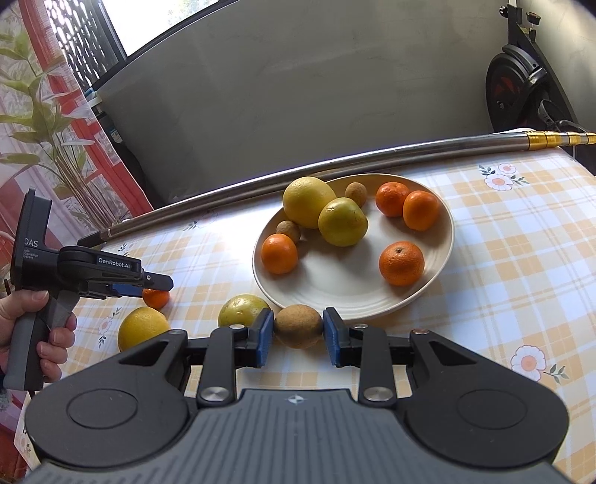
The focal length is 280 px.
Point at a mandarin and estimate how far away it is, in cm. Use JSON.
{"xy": [402, 259], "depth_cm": 20.3}
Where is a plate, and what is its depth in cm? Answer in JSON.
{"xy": [342, 278], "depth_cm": 25.0}
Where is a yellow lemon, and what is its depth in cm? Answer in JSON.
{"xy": [143, 323], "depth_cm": 23.0}
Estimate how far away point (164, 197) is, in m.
1.657
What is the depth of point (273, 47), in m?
1.021
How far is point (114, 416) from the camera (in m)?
0.041
